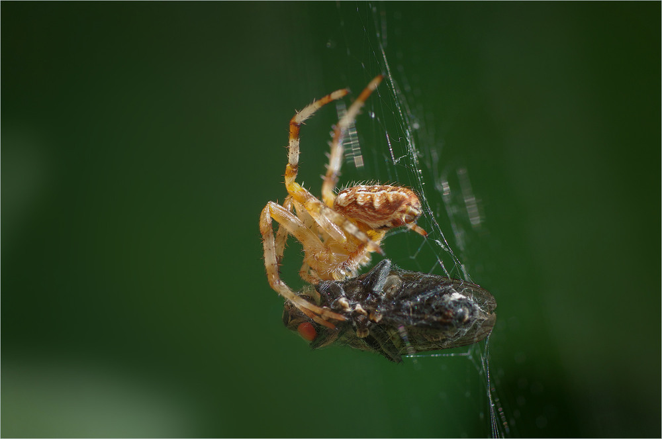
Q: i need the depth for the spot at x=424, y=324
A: 2.2 centimetres
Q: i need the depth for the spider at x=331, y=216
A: 2.8 centimetres
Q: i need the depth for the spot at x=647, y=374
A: 4.1 centimetres
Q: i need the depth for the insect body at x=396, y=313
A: 2.3 centimetres
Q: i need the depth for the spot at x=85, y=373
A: 3.9 centimetres
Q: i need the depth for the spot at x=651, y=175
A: 4.1 centimetres
